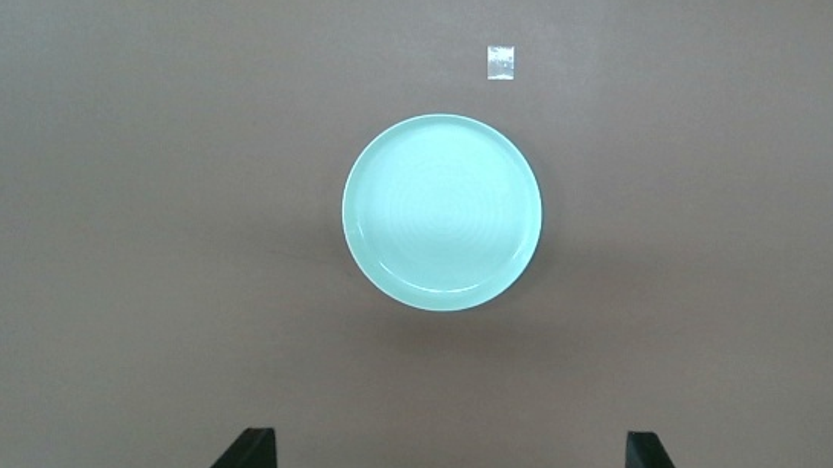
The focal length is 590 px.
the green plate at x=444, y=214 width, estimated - 185 mm
